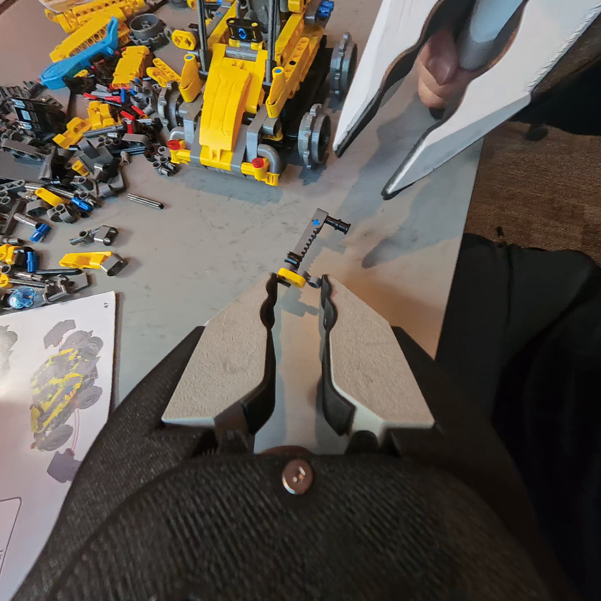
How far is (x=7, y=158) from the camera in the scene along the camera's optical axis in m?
0.21

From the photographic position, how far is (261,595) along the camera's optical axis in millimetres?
37

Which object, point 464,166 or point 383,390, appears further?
point 464,166

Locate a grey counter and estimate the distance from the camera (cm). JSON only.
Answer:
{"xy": [208, 233], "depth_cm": 18.8}

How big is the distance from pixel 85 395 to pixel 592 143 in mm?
1689

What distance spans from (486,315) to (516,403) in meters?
0.08

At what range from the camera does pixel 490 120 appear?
4.24 inches

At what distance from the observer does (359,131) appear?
123 millimetres

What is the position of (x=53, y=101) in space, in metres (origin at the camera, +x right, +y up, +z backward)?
(-0.231, 0.186, -0.235)

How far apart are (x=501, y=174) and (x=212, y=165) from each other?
48.74 inches

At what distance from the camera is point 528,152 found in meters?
1.01

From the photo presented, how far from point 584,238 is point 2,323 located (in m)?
1.41

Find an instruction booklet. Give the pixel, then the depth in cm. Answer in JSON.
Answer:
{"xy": [48, 374], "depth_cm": 16.0}

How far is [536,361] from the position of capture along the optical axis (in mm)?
225

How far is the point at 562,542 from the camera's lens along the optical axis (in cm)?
17.6

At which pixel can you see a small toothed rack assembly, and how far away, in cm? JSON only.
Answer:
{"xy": [305, 239], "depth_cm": 14.9}

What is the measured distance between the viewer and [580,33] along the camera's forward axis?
0.318 ft

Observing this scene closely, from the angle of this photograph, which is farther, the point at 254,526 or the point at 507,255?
the point at 507,255

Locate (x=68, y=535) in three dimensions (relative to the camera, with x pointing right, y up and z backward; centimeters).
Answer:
(-4.2, -4.2, -4.5)

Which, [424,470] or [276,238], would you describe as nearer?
[424,470]
